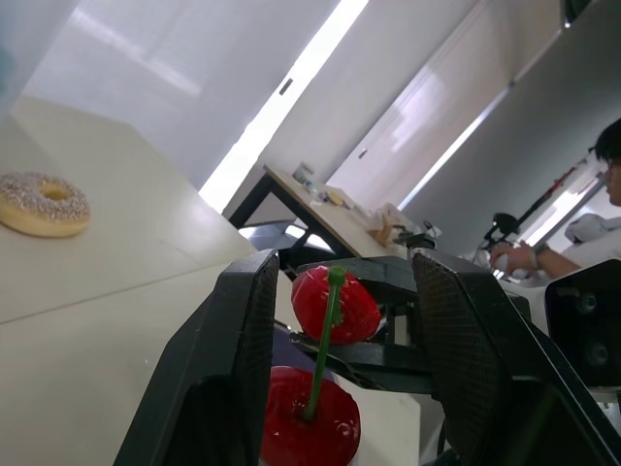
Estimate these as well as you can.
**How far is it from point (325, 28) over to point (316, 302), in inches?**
My estimate is 55.0 inches.

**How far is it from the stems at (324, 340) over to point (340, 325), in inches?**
My estimate is 0.3 inches.

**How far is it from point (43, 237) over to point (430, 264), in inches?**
My estimate is 15.9 inches.

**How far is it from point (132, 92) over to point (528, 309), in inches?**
My estimate is 37.0 inches.

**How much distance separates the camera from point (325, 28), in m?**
Around 1.307 metres.

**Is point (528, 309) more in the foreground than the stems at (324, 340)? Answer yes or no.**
No

